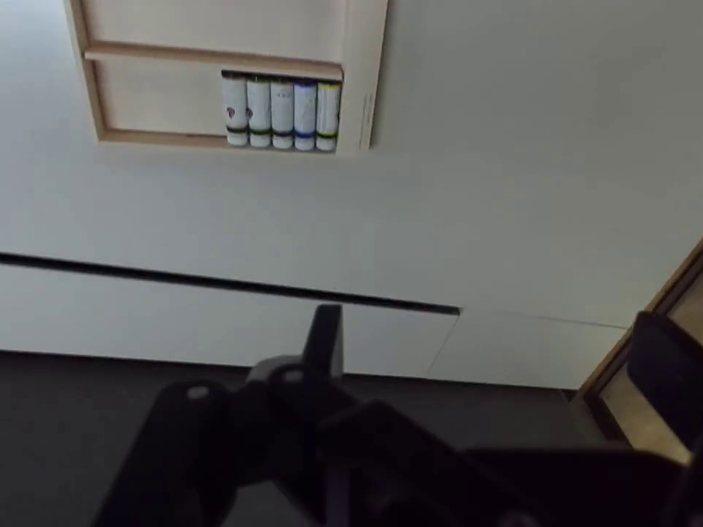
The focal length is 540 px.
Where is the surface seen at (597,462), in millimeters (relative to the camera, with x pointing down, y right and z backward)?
(35, 43, -91)

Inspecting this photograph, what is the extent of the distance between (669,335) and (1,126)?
0.64 metres

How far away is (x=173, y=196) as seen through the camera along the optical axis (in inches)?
25.58

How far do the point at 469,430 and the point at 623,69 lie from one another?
0.61m

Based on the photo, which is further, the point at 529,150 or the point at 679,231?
the point at 679,231

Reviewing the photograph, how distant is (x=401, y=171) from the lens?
2.195 ft

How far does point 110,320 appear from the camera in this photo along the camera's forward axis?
29.76 inches

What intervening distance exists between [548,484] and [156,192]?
2.051 feet

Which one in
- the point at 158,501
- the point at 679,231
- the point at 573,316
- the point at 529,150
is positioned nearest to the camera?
the point at 158,501

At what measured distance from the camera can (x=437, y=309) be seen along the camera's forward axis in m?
0.84

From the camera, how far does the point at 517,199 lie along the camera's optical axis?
72.1 cm

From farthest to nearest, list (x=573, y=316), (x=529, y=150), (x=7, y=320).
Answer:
(x=573, y=316), (x=7, y=320), (x=529, y=150)

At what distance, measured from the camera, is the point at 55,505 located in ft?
2.19

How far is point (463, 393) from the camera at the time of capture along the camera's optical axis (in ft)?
3.17

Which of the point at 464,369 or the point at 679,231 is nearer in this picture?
the point at 679,231

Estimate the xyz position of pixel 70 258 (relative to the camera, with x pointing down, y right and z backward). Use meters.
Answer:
(-0.007, -0.342, -0.685)

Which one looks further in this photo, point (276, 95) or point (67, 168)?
point (67, 168)

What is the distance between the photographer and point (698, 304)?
2020mm

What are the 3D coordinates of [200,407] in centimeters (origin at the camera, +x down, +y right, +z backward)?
(2.7, -2.9, -10.4)

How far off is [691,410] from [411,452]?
0.08 metres

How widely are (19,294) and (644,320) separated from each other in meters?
0.75

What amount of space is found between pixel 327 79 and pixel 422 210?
0.23 metres

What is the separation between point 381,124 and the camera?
62.5 cm
